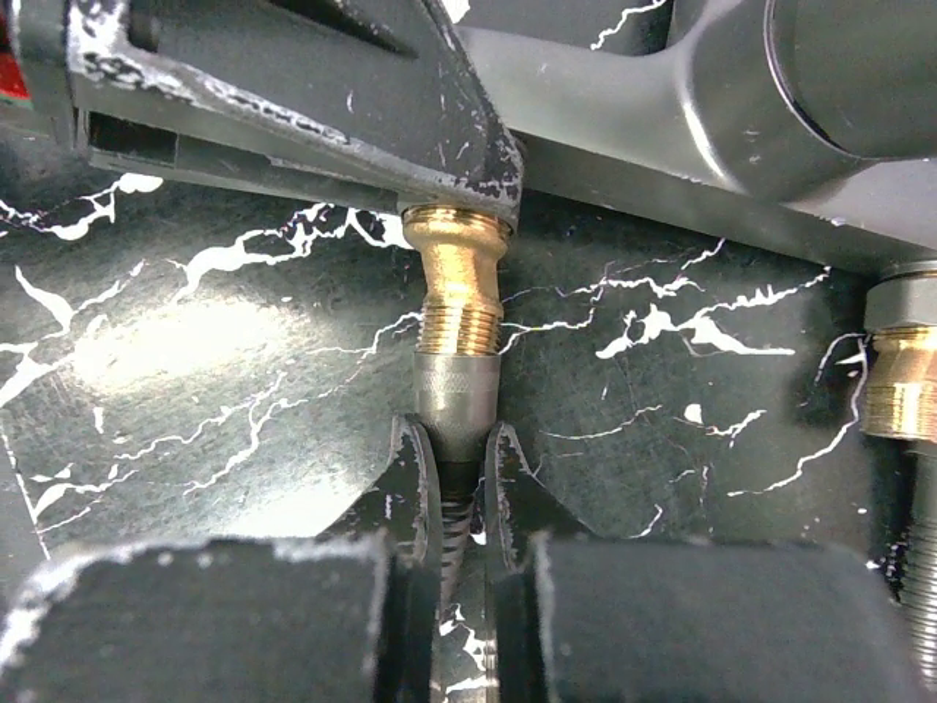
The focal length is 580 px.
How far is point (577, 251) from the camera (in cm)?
18.2
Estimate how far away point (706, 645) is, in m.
0.030
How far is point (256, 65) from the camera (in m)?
0.088
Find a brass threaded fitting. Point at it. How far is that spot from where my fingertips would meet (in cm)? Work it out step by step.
Where the fingertips would meet: pixel (467, 432), depth ≈ 14.9 cm
Brass threaded fitting: pixel (902, 380), depth ≈ 16.3 cm
Forward = object depth - fingertip depth = 16.3 - 14.9 = 1.4 cm
Right of the fingertips ≈ 12.5 cm
Down from the fingertips ≈ -1.3 cm
Straight-line distance = √(forward² + right² + down²) = √(1.4² + 12.5² + (-1.3)²) = 12.6 cm
